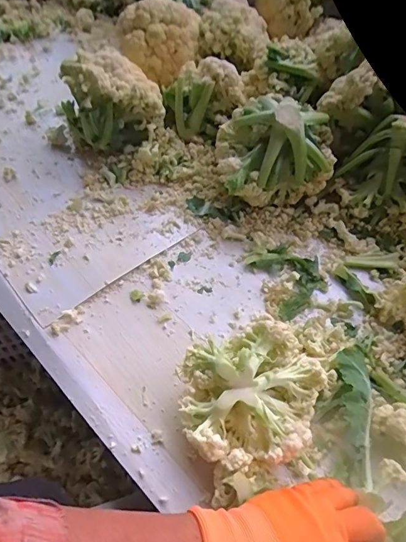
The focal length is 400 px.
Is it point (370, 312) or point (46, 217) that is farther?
point (46, 217)

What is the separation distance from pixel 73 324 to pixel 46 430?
0.289m

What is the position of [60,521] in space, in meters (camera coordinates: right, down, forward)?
(-0.100, 0.176, 0.274)

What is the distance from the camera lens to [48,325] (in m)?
0.511

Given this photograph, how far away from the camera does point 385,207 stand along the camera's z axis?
0.597m

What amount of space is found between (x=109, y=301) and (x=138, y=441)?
18.9 cm

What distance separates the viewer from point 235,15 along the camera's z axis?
2.291 ft

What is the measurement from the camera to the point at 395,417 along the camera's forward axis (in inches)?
16.72

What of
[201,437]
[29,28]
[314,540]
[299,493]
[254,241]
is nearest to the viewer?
[314,540]

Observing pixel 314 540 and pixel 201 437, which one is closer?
pixel 314 540

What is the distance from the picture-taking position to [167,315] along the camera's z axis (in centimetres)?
53.2

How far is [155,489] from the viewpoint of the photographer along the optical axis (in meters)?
0.410

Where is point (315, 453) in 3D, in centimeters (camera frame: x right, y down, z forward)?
(12.3, 20.1, 43.3)

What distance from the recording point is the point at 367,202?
0.590 metres

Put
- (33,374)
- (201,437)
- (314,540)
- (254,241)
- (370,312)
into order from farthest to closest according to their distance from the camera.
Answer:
1. (33,374)
2. (254,241)
3. (370,312)
4. (201,437)
5. (314,540)

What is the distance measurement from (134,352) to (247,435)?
17.1 centimetres

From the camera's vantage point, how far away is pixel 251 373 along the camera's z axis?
1.336ft

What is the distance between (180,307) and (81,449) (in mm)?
337

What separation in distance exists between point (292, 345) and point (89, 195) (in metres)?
0.400

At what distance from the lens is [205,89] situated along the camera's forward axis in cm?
65.0

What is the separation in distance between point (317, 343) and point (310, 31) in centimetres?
60.0

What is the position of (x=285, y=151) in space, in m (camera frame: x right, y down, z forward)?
(0.117, -0.169, 0.577)
